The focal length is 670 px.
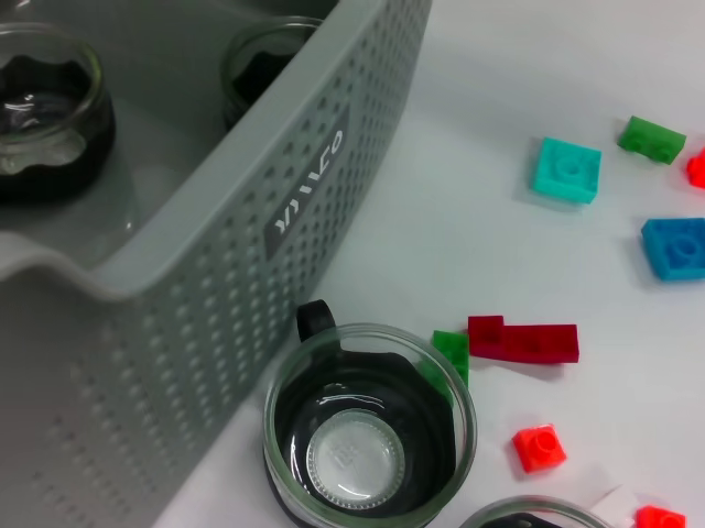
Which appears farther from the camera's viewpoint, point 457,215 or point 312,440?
point 457,215

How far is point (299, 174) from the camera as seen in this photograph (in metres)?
0.204

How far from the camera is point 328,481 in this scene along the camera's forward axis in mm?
268

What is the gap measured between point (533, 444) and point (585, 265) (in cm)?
10.5

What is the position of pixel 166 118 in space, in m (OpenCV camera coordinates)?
(-0.096, -0.080, 0.361)

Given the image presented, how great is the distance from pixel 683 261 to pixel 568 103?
0.120m

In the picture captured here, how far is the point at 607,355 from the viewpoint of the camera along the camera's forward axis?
31.1cm

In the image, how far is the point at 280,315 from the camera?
25.8cm

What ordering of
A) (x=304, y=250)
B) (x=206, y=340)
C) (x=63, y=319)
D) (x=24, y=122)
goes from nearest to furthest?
(x=63, y=319), (x=206, y=340), (x=304, y=250), (x=24, y=122)

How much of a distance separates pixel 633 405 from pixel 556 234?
3.66 inches

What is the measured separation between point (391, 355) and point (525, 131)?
0.185 metres

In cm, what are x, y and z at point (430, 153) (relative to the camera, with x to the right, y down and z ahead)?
(4.6, -6.3, 36.8)

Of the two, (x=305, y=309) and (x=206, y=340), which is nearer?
(x=206, y=340)

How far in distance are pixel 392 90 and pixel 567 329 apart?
0.432 feet

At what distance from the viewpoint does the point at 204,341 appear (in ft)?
0.645

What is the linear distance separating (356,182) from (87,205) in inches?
5.34

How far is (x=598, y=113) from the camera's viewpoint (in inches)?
15.60

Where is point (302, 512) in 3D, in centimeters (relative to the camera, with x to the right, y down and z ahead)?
(-1.5, 8.8, 24.2)

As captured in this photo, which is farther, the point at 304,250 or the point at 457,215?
the point at 457,215

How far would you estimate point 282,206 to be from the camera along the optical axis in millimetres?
203

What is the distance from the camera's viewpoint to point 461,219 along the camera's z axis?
0.346 m

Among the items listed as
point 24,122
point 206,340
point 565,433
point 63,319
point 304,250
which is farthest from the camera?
point 24,122

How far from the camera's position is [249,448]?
274 millimetres
